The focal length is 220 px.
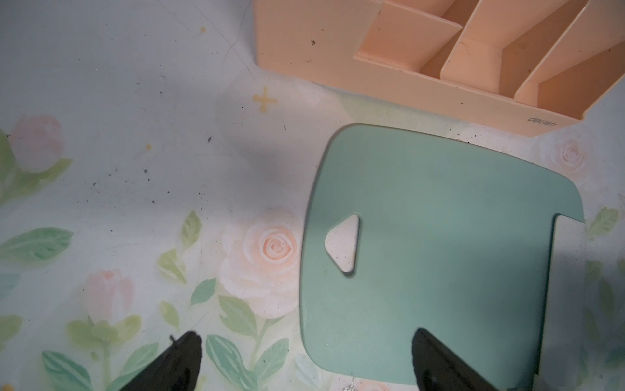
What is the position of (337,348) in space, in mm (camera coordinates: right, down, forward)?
(28, 138, 217)

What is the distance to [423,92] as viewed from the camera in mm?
202

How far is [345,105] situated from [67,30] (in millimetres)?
251

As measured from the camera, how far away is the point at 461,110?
22.0 centimetres

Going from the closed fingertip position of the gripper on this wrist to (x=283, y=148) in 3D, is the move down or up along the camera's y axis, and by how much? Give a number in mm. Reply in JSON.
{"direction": "up", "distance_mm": 98}

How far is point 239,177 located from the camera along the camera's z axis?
207 mm

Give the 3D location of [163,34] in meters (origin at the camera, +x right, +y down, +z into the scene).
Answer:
(-0.132, -0.142, 0.199)

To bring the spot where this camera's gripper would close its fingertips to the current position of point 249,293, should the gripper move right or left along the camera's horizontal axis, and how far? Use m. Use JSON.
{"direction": "left", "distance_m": 0.056}

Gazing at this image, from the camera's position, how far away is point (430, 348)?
0.08 metres

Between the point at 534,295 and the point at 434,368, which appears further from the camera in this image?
the point at 534,295

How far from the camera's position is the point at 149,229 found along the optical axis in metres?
0.19

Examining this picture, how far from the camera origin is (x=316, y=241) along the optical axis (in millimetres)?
217

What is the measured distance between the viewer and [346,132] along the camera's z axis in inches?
8.83

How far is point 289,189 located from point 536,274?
30.7cm

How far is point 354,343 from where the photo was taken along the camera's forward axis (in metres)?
0.22

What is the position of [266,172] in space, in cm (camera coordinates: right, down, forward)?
(-4.0, -2.5, 21.1)

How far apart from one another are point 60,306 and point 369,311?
10.73 inches

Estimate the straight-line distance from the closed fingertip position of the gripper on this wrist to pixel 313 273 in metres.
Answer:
0.12

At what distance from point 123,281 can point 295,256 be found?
0.15 meters

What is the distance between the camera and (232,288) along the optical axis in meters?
0.20

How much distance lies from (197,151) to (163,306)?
13.2cm

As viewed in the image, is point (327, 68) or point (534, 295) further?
point (534, 295)

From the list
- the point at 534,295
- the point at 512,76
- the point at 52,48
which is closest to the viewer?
the point at 52,48

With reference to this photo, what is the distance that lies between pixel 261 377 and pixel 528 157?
0.38 m

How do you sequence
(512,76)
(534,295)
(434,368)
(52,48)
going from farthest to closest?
(534,295) → (512,76) → (52,48) → (434,368)

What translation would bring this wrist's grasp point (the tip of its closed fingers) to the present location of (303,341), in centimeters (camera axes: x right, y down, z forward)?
(-0.5, 7.8, 11.7)
